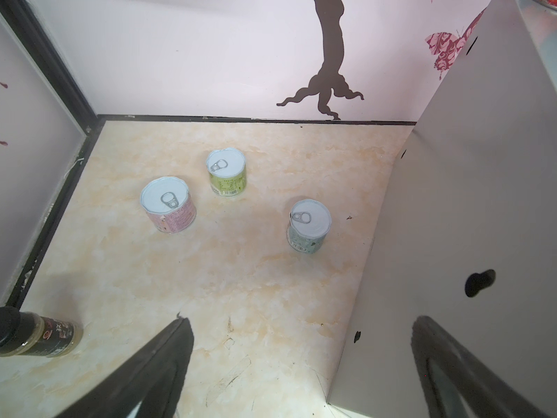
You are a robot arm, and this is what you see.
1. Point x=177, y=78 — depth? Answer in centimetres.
The depth is 56.1 cm.
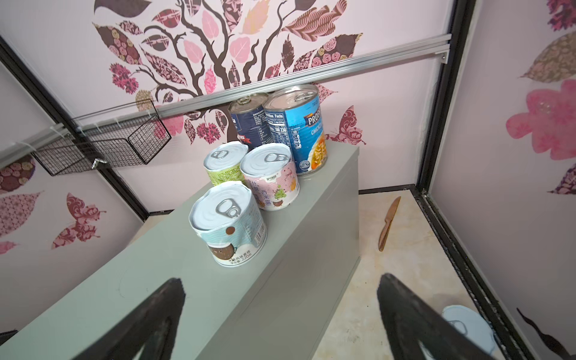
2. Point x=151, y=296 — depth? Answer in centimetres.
The depth is 7.8 cm.
